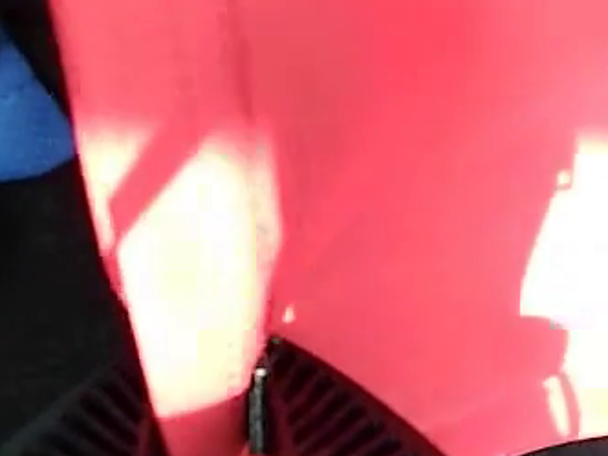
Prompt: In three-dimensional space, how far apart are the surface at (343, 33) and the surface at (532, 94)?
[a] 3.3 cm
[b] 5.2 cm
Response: [a]

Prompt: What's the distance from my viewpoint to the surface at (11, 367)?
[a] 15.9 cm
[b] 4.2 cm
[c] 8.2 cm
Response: [a]

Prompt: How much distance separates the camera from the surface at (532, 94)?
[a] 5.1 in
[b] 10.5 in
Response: [a]

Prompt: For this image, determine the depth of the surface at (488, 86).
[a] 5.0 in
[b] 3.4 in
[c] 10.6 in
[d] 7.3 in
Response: [a]

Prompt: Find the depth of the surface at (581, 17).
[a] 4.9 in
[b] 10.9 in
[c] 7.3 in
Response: [a]

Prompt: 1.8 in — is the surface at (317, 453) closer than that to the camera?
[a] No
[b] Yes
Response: [a]

